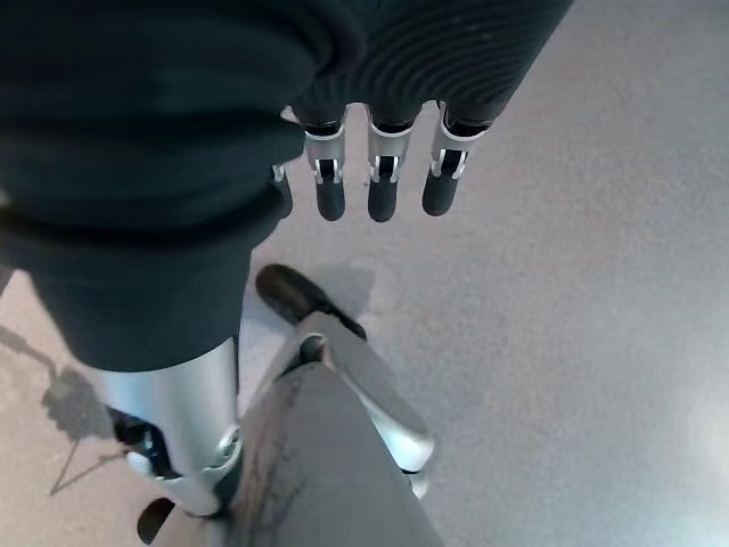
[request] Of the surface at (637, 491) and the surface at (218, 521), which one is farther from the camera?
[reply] The surface at (637, 491).
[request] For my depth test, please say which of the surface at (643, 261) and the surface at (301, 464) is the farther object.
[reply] The surface at (643, 261).
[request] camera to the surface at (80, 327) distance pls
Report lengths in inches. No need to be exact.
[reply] 3 inches.
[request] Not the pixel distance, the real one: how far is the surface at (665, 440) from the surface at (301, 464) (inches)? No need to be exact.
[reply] 27 inches.
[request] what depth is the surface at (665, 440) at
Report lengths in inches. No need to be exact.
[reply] 22 inches.
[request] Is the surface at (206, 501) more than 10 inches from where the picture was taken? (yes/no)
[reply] No.
